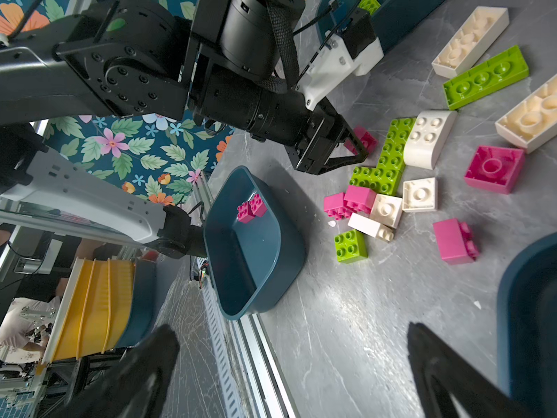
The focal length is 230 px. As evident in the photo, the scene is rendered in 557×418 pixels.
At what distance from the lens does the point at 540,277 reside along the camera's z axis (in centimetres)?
15.7

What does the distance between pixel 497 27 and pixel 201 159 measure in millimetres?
754

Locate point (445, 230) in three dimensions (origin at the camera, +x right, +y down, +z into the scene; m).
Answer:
(0.146, 0.017, 0.199)

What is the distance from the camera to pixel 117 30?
0.560ft

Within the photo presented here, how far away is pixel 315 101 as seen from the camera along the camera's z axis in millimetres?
241

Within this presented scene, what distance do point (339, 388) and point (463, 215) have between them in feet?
0.72

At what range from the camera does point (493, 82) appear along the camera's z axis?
220mm

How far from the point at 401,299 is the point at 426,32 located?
32.5cm

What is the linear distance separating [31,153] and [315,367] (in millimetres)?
431

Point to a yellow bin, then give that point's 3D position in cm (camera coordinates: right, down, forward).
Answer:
(95,307), at (-49.5, 24.9, 66.4)

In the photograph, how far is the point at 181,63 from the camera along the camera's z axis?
0.20 metres

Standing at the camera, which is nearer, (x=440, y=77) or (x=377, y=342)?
(x=377, y=342)

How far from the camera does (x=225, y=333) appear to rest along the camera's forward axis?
0.44m

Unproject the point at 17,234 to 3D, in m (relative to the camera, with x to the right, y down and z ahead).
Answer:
(-0.812, 0.073, 0.771)

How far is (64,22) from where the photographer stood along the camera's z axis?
19.2 centimetres

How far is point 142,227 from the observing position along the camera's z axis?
41.5cm

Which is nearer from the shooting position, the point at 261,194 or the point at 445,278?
the point at 445,278

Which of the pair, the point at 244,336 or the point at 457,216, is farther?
the point at 244,336
